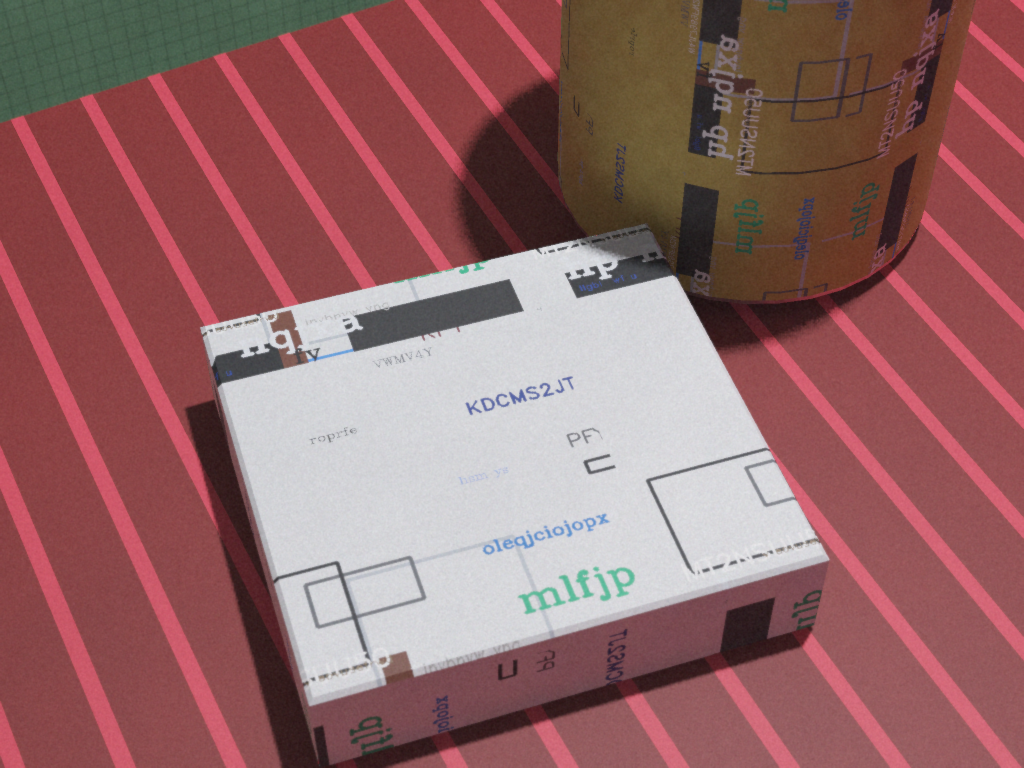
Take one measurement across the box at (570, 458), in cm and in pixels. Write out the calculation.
Physical size ≈ 8.4 cm
Edge pixels: (257, 548), (746, 408)
Size in the image = √((746 - 257)² + (548 - 408)²) = 509 px
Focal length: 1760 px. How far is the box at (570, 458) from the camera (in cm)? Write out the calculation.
Depth = focal length × physical size / size in the image = 1760 × 8.4 / 509 = 29.0 cm
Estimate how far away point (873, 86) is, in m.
0.295
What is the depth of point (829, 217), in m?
0.316
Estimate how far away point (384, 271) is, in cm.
34.2
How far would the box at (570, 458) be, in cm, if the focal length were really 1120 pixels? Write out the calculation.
Depth = focal length × physical size / size in the image = 1120 × 8.4 / 509 = 18.5 cm
